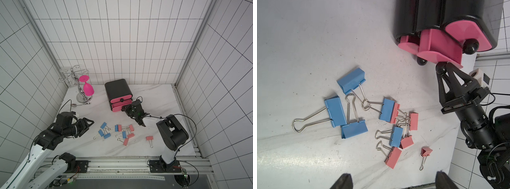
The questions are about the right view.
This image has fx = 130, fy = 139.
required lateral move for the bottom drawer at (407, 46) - Right.
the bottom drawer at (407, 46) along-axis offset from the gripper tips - 11 in.
